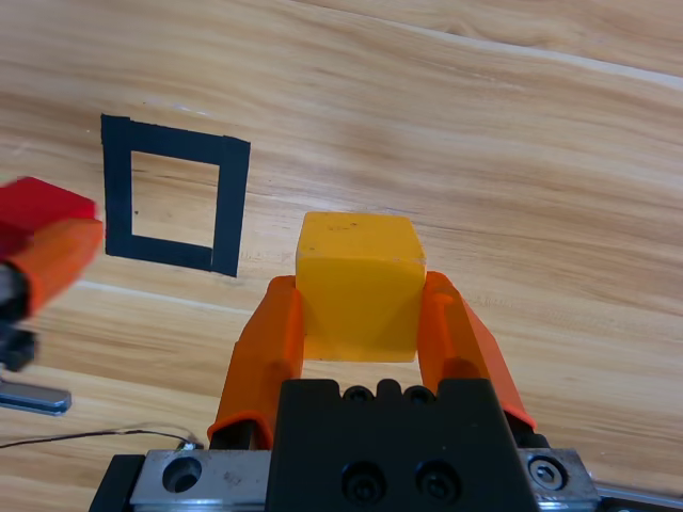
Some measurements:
What is the depth value of the yellow cube @ column 359, row 260? Use a full sentence. Answer: The range from the camera to the yellow cube @ column 359, row 260 is 0.128 meters.
I'd like to know the width of the yellow cube @ column 359, row 260. Use a full sentence. Answer: A grasp on the yellow cube @ column 359, row 260 requires a jaw opening of about 0.040 meters.
